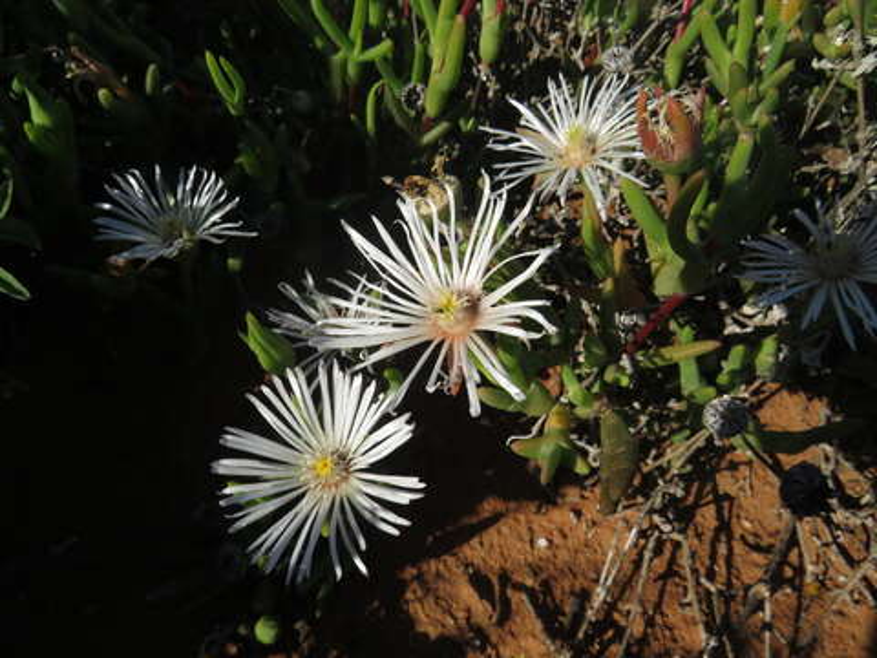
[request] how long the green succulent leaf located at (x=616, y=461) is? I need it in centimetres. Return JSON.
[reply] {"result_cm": 1.7}
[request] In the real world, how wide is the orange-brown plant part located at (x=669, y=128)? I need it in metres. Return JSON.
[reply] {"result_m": 0.010}
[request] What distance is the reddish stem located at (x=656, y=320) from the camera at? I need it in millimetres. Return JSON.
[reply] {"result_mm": 203}
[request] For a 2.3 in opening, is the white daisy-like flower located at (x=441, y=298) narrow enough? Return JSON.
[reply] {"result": true}
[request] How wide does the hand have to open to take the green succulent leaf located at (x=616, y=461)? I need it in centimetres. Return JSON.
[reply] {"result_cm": 0.7}
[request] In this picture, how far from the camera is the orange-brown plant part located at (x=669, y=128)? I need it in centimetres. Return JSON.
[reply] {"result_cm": 18.3}
